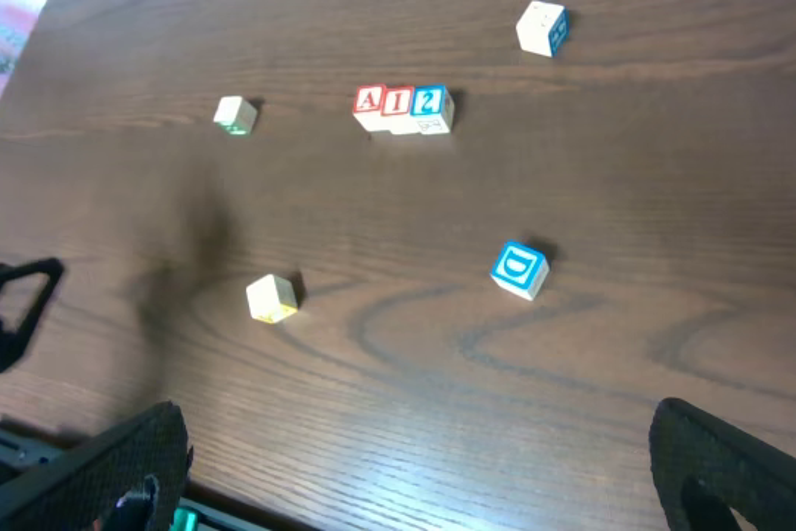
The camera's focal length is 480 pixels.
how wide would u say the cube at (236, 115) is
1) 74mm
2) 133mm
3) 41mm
3

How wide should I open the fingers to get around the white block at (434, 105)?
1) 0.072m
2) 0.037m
2

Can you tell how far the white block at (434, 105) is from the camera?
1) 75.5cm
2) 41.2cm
2

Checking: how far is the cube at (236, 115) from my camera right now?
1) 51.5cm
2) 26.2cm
1

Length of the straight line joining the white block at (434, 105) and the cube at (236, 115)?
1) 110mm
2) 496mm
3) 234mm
3

